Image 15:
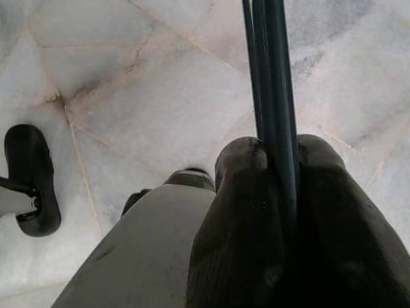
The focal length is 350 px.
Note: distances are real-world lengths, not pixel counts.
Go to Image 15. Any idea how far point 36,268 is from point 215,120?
0.41m
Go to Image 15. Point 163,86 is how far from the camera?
0.62m
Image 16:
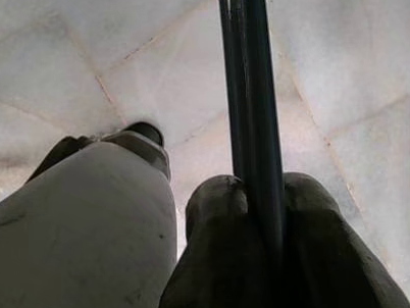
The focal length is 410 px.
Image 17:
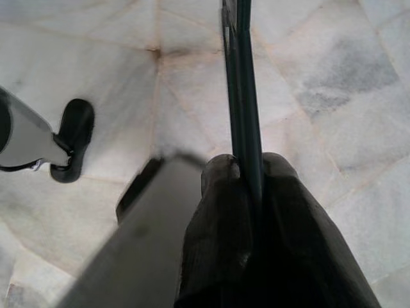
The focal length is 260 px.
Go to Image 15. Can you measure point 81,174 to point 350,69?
0.53m
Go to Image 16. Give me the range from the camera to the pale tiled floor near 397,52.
0.64m
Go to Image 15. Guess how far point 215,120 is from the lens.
0.62m
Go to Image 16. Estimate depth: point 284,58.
0.62m
